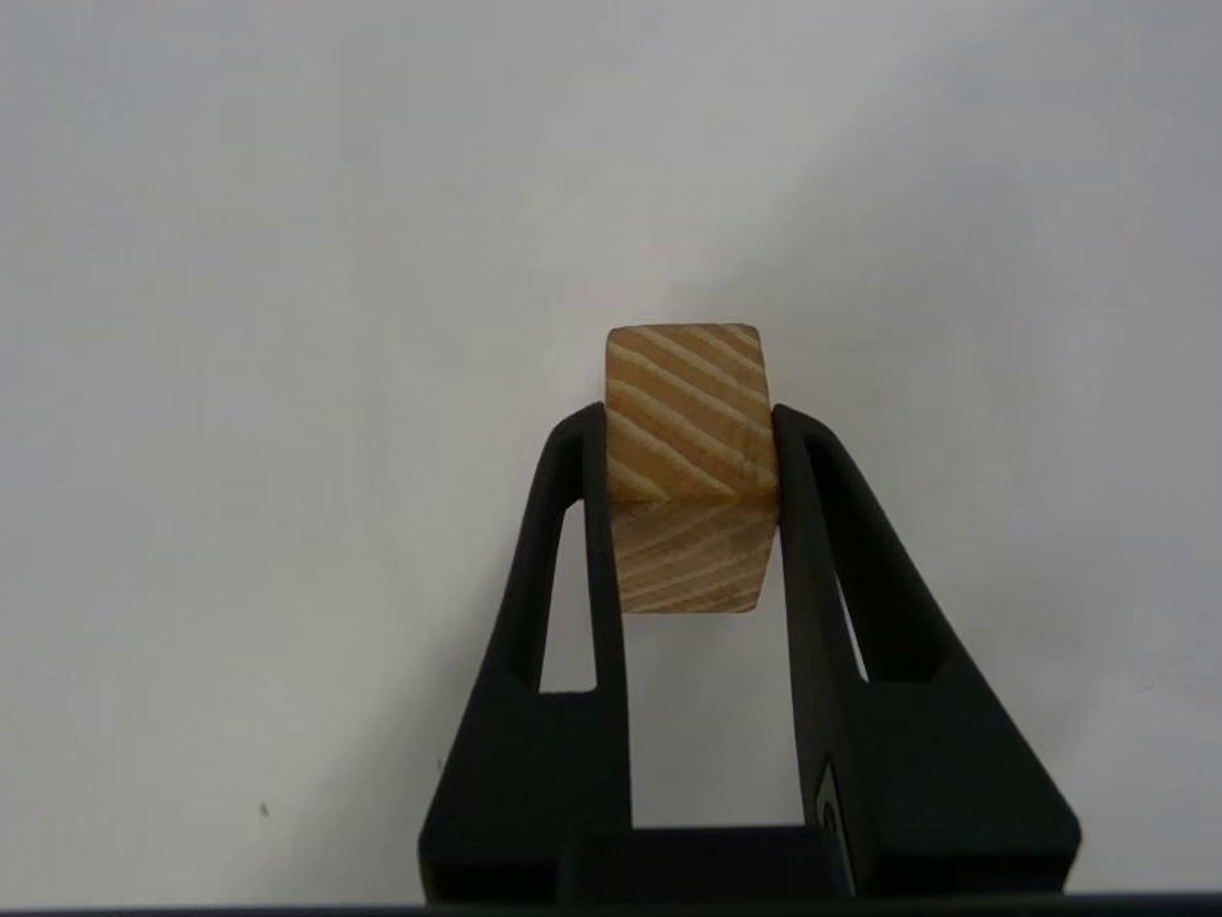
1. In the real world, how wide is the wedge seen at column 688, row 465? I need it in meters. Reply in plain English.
Width-wise, the wedge seen at column 688, row 465 comes in at 0.024 m.
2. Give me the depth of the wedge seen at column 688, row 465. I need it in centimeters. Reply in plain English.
In this image, the depth of the wedge seen at column 688, row 465 is roughly 11.9 cm.
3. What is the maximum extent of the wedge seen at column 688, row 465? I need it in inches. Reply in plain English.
Judging from the image, the wedge seen at column 688, row 465 is about 1.9 in long.
